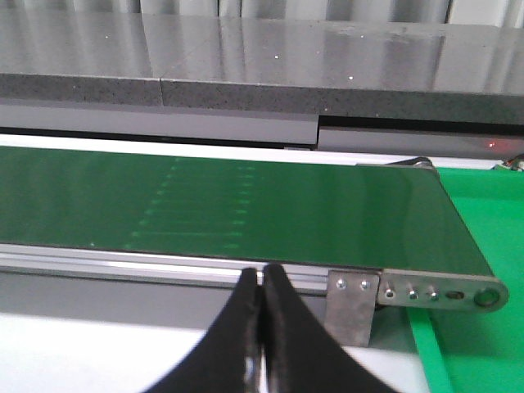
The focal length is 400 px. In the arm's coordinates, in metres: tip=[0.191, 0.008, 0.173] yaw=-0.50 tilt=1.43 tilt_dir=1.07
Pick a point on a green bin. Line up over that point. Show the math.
Green bin: pixel (483, 230)
Going straight down, the gripper lands: below the image
Offset right in the image ~ 0.224 m
Offset up in the image ~ 0.261 m
Image right, in the arm's axes = (cos(yaw), sin(yaw)) = (cos(-0.50), sin(-0.50)) = (0.878, -0.479)
Image up, in the arm's axes = (-sin(yaw), cos(yaw)) = (0.479, 0.878)
Move = offset right * image right + offset up * image up = 0.224 * (0.878, -0.479) + 0.261 * (0.479, 0.878) = (0.322, 0.122) m
New position = tip + move = (0.191, 0.008) + (0.322, 0.122) = (0.513, 0.130) m
Length of the move = sqrt(0.322**2 + 0.122**2) = 0.344 m
Lined up before the move (within 0.02 m)? 0.344 >= 0.02, so no
